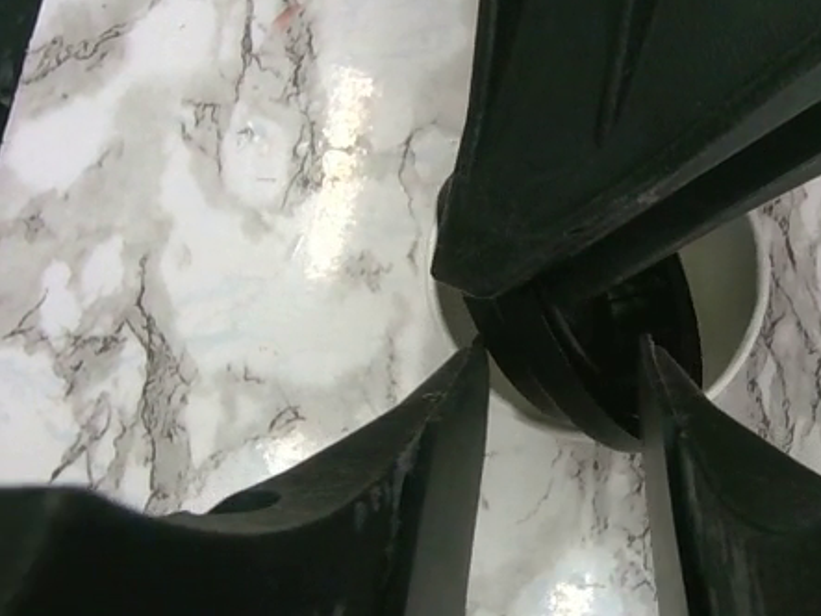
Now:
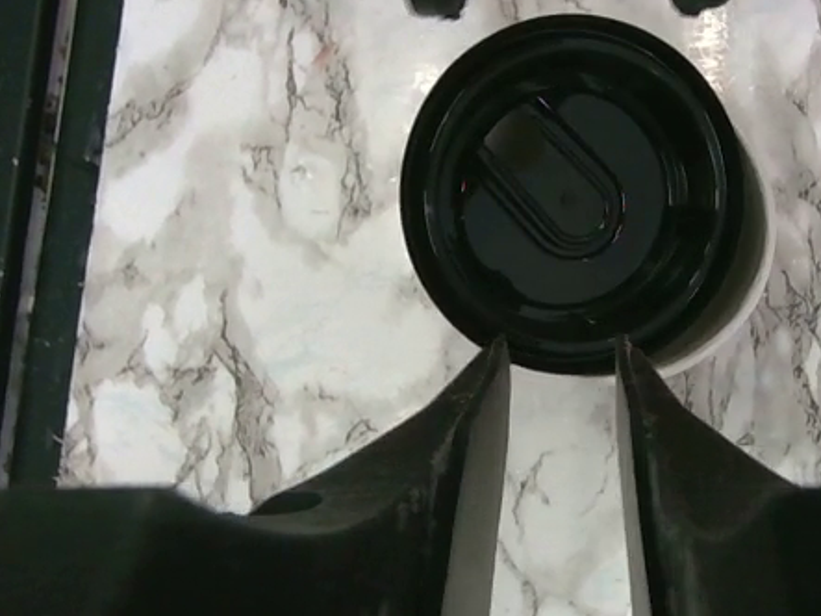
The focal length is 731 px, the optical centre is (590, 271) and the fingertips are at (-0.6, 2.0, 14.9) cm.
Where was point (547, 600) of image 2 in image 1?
[477, 612]
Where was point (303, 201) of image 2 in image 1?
[247, 165]
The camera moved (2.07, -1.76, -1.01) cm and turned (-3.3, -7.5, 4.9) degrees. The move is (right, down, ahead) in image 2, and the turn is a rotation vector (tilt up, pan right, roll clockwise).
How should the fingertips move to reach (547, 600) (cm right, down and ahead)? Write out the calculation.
Same point in image 1: (477, 612)
Lens distortion: small
Corrected for the turn = (477, 612) rotated by (3.3, 7.5, -4.9) degrees = (602, 563)
Disparity in x = 602 - 547 = 55 px
Pixels from centre = 602 - 590 = 12 px
Depth = (focal length * move right - pixels from centre * move ahead) / disparity = (731 * 2.07 - 12 * (-1.01)) / 55 = (1513.17 - (-12.12)) / 55 = 1525.29 / 55 = 27.7 cm
Right of the camera = (x - centre x) * depth / focal length = (547 - 590) * 27.7 / 731 = -1.6 cm
Down from the camera = (y - centre y) * depth / focal length = (600 - 271) * 27.7 / 731 = 12.5 cm
Offset = (right, down, depth) - fingertips = (-1.6, 12.5, 27.7) - (-0.6, 2.0, 14.9) = (-1.0, 10.5, 12.8) cm
Is that point where the fingertips would close? no
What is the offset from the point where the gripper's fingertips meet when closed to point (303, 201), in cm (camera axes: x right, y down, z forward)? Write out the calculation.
Same point in image 1: (247, 165)
Lens distortion: small
Corrected for the turn = (247, 165) rotated by (3.3, 7.5, -4.9) degrees = (346, 153)
Disparity in y = 153 - 201 = -48 px
Pixels from centre = 153 - 271 = -118 px
Depth = (focal length * move down - pixels from centre * move ahead) / disparity = (731 * (-1.76) - (-118) * (-1.01)) / (-48) = (-1286.56 - 119.18) / (-48) = -1405.74 / (-48) = 29.3 cm
Right of the camera ~ -11.7 cm
Down from the camera ~ -2.8 cm
Offset = (right, down, depth) - fingertips = (-11.7, -2.8, 29.3) - (-0.6, 2.0, 14.9) = (-11.1, -4.8, 14.4) cm
Is that point where the fingertips would close? no
